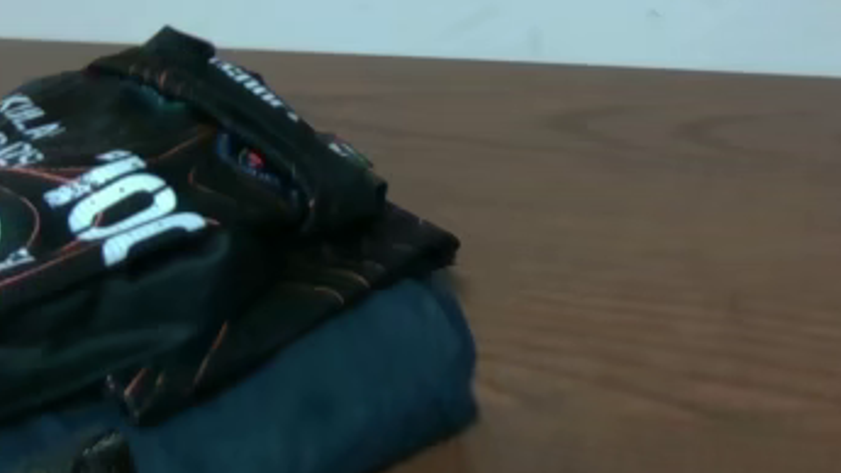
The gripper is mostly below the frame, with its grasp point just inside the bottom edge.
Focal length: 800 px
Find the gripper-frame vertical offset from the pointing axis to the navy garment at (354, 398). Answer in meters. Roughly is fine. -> In the gripper's own frame, the vertical correction needed to align with the navy garment at (354, 398) is 0.11 meters down.
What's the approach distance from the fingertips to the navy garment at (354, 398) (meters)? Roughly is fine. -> Along where the gripper points, the separation between its tips and the navy garment at (354, 398) is 0.14 meters.
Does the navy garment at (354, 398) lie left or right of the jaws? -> Measured against the claw, the navy garment at (354, 398) lies left.
